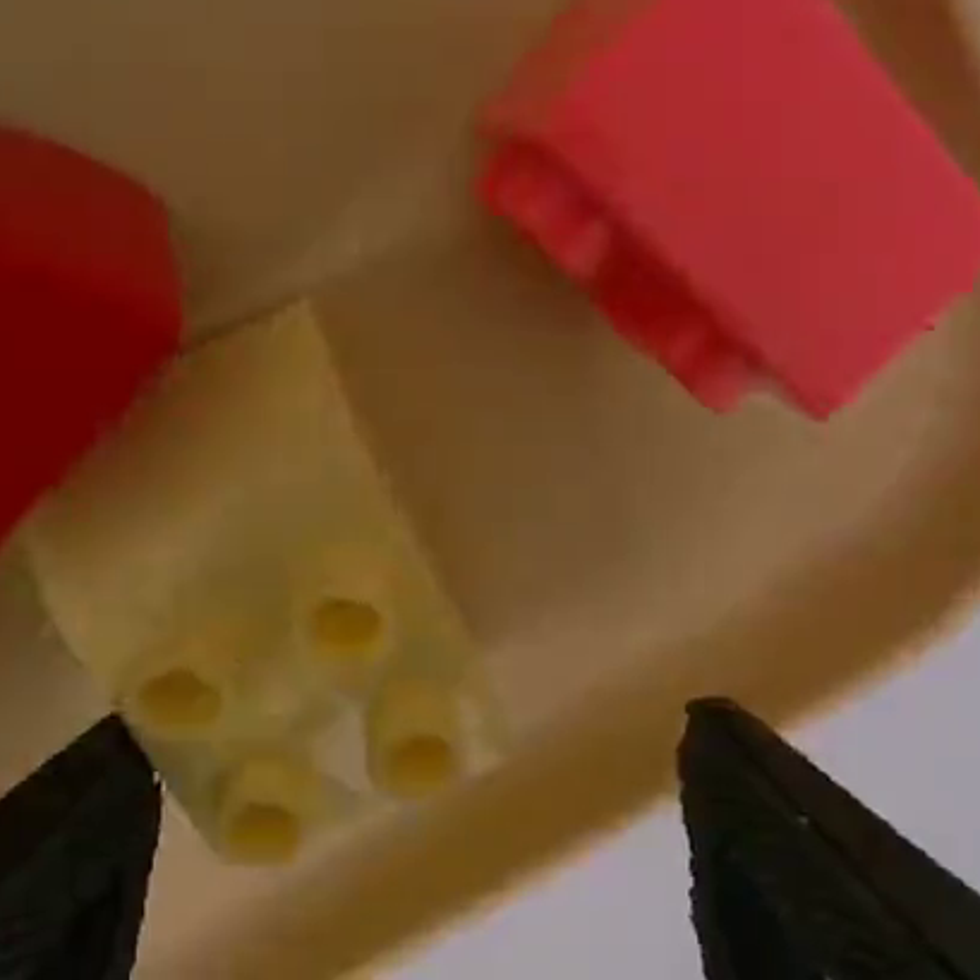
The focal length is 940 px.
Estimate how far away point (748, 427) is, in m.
0.105
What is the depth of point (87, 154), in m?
0.089
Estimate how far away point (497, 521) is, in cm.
10.6
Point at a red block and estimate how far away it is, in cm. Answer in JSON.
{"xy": [784, 168], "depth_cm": 6.4}
